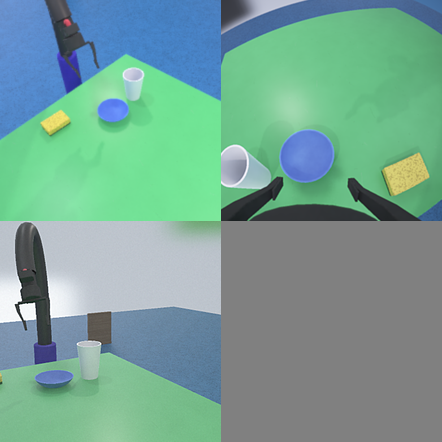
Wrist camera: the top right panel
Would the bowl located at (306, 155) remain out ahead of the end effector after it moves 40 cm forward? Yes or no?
No

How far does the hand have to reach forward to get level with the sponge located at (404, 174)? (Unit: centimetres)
Approximately 9.8 cm

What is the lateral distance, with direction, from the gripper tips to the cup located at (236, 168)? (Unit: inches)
Left: 6.2 in

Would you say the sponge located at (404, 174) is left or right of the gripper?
Right

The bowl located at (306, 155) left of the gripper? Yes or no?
Yes

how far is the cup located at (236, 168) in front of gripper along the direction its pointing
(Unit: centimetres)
Approximately 12.8 cm

